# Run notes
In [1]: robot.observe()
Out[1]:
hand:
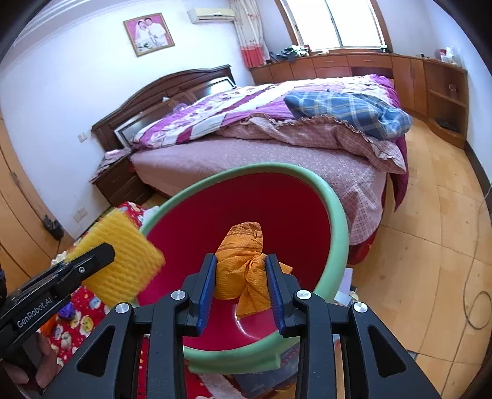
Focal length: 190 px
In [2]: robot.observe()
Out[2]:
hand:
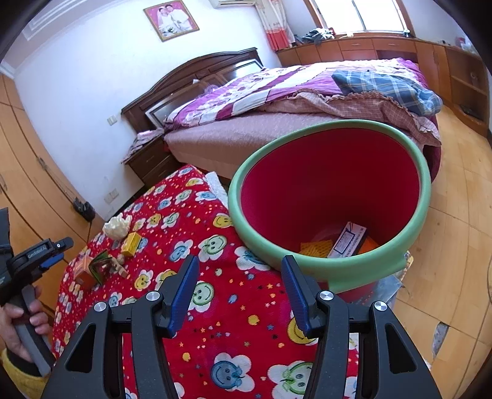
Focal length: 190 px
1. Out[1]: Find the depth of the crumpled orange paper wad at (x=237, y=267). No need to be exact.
11 centimeters
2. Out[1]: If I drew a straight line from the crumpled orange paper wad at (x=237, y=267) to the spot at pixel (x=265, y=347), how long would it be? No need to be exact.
6 centimeters
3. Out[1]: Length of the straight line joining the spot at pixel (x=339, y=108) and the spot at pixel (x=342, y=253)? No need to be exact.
42 centimeters
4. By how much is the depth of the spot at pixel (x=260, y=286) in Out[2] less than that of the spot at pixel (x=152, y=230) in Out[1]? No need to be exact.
9 centimeters
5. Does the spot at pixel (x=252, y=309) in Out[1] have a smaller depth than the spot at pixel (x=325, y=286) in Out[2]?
Yes
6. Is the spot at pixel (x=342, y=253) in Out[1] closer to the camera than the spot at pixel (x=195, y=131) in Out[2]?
Yes
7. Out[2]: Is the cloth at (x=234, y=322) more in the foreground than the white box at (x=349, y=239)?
Yes
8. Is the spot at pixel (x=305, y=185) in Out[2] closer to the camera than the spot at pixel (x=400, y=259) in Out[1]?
Yes
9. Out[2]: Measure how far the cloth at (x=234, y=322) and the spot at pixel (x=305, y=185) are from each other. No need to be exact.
26 centimeters
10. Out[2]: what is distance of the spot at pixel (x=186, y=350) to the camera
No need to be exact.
13 centimeters
